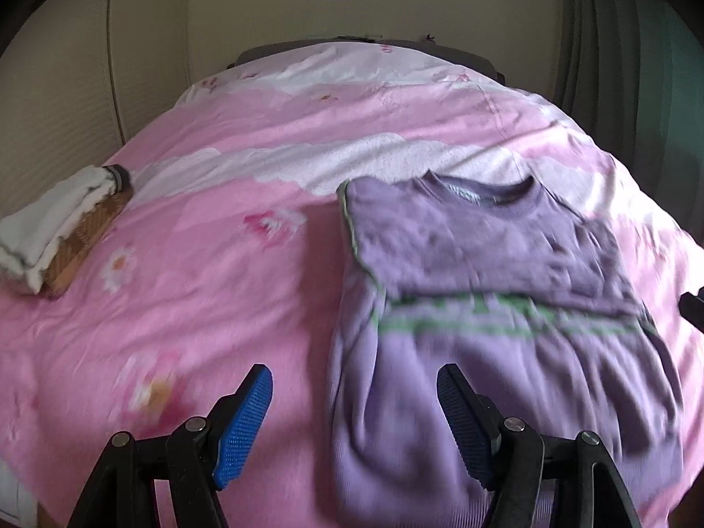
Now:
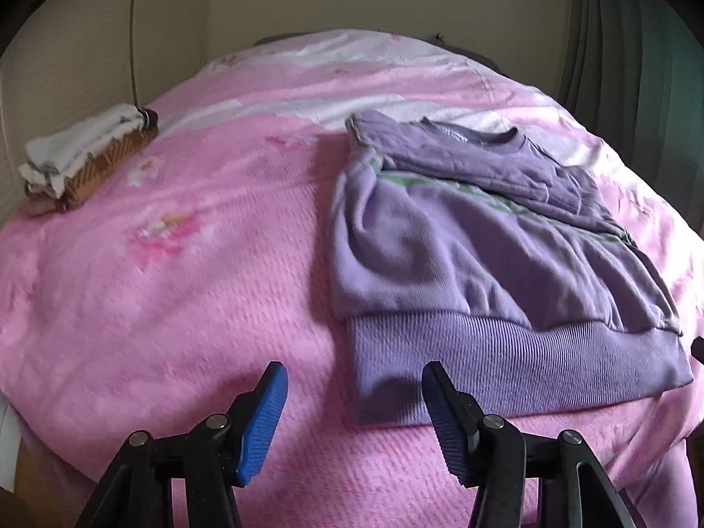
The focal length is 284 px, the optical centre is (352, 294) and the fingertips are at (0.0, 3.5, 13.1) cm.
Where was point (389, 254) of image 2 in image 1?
[392, 470]
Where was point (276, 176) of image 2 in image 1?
[260, 297]
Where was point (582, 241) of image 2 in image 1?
[599, 356]
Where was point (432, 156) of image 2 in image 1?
[443, 266]
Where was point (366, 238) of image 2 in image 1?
[369, 449]
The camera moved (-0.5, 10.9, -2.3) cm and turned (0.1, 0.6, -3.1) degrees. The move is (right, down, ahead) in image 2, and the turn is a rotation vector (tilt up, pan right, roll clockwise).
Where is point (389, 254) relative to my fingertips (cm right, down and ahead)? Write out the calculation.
In image 1: (392, 470)
Lens distortion: too large to triangulate
Depth by eye: about 14.3 cm
Right of the camera = (x - centre x) * depth / focal length = (389 - 352) * 14.3 / 284 = 1.9 cm
Down from the camera = (y - centre y) * depth / focal length = (254 - 294) * 14.3 / 284 = -2.0 cm
From the fingertips = (right, down, depth) - fingertips = (1.9, -2.0, 14.3) - (0.0, 3.5, 13.1) = (1.9, -5.5, 1.2) cm
Between the fingers? no
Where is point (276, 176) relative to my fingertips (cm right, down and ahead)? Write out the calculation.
In image 1: (260, 297)
Lens distortion: too large to triangulate
Depth by eye: about 24.1 cm
Right of the camera: about -7.1 cm
Down from the camera: about -10.9 cm
From the fingertips = (right, down, depth) - fingertips = (-7.1, -10.9, 24.1) - (0.0, 3.5, 13.1) = (-7.1, -14.4, 11.0) cm
Between the fingers? no
